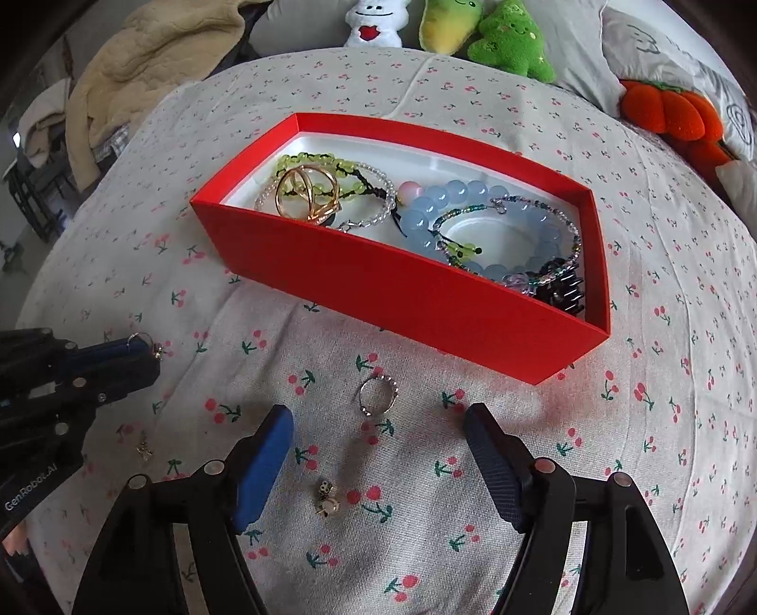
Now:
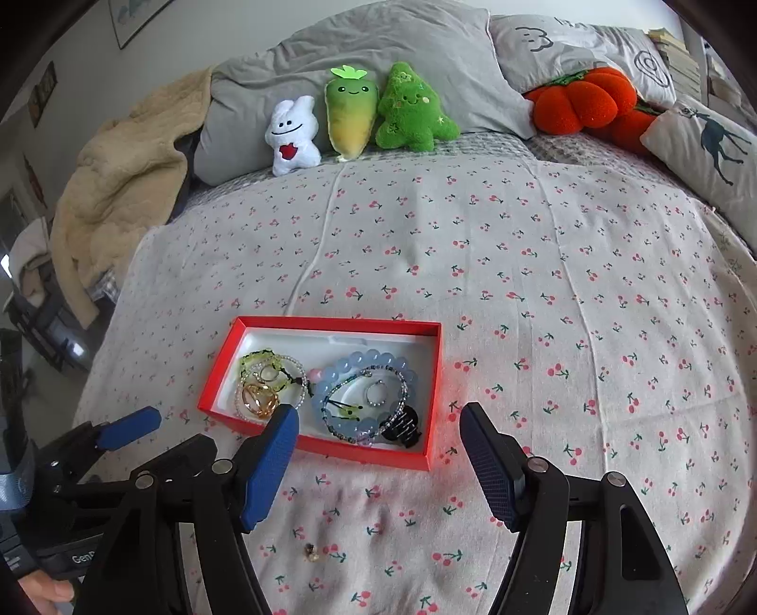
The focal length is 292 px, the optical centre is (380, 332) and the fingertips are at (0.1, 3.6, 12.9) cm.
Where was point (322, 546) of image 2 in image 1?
[349, 489]
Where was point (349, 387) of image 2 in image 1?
[462, 222]
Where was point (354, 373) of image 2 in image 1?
[477, 203]
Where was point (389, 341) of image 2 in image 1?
[520, 187]
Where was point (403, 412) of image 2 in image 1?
[574, 262]
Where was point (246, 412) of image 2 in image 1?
[277, 213]
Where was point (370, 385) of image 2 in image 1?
[492, 229]
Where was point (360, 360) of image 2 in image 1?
[483, 193]
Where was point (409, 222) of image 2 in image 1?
[512, 115]
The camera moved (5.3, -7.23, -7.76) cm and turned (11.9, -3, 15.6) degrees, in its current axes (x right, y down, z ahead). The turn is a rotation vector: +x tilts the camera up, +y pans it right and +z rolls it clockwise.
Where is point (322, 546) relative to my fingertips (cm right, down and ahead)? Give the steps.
In image 1: (349, 489)
Lens distortion: too large to triangulate
Depth ≈ 16.6 cm
Right of the camera ≈ -4.1 cm
Down from the camera ≈ 15.4 cm
Offset = (right, down, depth) - fingertips = (-4.1, 15.4, 16.6) - (0.1, 3.6, 12.9) = (-4.2, 11.8, 3.7) cm
Between the fingers? no
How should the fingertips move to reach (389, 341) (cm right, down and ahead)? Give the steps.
In image 1: (520, 187)
Lens distortion: too large to triangulate
Depth ≈ 21.4 cm
Right of the camera = (x - centre x) * depth / focal length = (389 - 380) * 21.4 / 292 = 0.7 cm
Down from the camera = (y - centre y) * depth / focal length = (341 - 332) * 21.4 / 292 = 0.7 cm
Offset = (right, down, depth) - fingertips = (0.7, 0.7, 21.4) - (0.1, 3.6, 12.9) = (0.6, -2.9, 8.5) cm
Between the fingers? no
